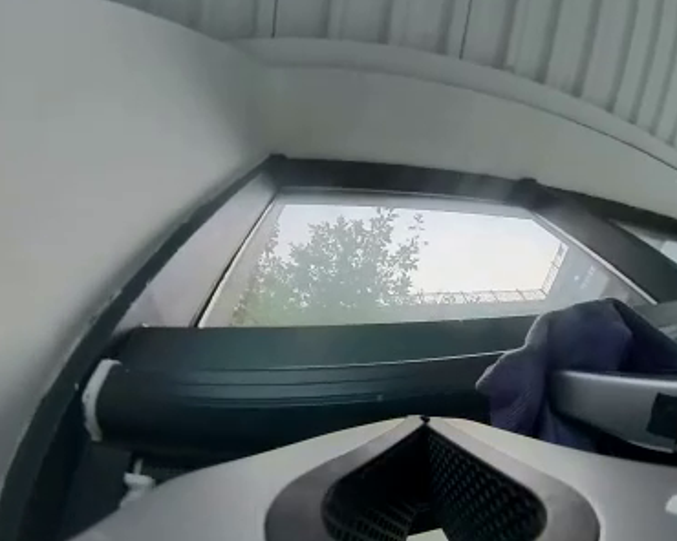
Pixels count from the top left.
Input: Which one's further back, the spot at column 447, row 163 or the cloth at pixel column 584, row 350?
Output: The spot at column 447, row 163.
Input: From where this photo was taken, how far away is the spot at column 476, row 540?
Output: 5.8 centimeters.
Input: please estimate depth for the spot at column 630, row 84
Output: 76.8 centimeters.
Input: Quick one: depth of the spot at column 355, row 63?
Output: 79.3 centimeters.
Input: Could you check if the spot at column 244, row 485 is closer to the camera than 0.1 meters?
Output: Yes.
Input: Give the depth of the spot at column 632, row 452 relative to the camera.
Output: 7.0 centimeters.
